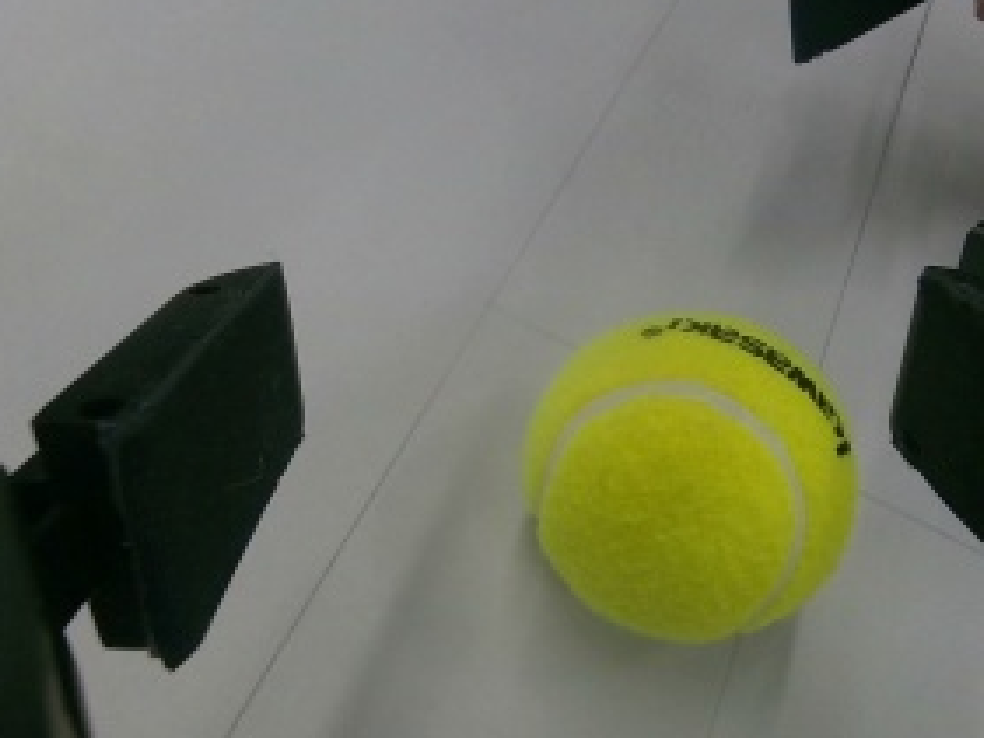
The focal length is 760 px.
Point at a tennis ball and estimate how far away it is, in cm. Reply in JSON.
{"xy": [691, 477], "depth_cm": 13.0}
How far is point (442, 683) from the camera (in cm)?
16.3
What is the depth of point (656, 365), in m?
0.140
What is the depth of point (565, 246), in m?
0.227
